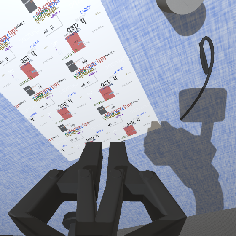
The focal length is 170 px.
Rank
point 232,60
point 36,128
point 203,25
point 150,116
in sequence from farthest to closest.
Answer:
point 36,128
point 150,116
point 232,60
point 203,25

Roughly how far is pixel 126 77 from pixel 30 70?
0.479ft

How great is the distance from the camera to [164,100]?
27.2 centimetres

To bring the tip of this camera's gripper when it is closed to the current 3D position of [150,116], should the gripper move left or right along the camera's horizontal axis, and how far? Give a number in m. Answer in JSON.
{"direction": "right", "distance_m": 0.064}

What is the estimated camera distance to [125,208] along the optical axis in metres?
0.466

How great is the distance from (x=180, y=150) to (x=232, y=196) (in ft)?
0.737

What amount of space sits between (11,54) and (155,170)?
0.343 m

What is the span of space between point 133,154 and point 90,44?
0.225 metres

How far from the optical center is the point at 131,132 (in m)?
0.312

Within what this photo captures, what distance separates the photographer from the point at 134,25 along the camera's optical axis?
0.698 ft

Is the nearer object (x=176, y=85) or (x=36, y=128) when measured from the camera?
(x=176, y=85)

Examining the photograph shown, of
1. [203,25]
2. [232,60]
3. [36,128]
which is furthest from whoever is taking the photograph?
[36,128]

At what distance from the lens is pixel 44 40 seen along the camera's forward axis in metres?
0.226

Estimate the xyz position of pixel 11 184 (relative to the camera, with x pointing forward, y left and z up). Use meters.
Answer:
(0.418, 0.268, -0.168)

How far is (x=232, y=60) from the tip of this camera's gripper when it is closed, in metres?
0.234

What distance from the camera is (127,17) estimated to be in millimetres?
209

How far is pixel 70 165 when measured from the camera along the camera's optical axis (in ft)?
1.210

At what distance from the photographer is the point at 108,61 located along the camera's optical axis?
0.784 ft

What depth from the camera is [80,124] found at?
12.01 inches

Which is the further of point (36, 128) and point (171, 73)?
point (36, 128)

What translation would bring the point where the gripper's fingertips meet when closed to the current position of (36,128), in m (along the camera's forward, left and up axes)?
(0.206, 0.147, 0.001)

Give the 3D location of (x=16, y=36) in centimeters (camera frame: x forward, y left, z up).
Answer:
(22.4, 13.7, 11.1)

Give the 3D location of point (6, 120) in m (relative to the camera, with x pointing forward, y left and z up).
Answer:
(0.305, 0.205, -0.005)

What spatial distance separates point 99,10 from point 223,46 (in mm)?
170

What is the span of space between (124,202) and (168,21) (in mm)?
425

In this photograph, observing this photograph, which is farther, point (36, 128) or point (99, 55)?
point (36, 128)
